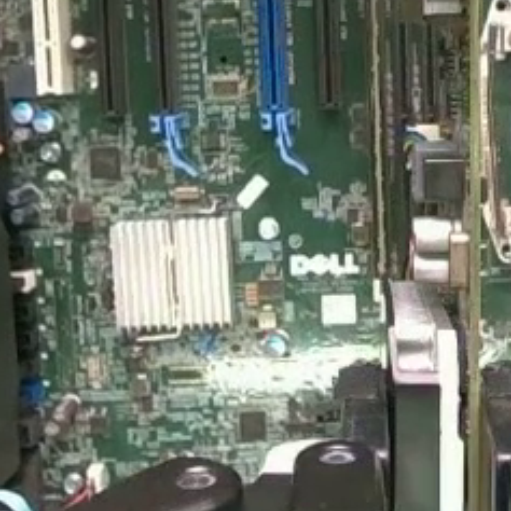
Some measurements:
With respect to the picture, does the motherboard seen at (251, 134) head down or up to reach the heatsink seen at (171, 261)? down
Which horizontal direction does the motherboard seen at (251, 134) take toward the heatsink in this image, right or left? left
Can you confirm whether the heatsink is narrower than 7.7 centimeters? yes
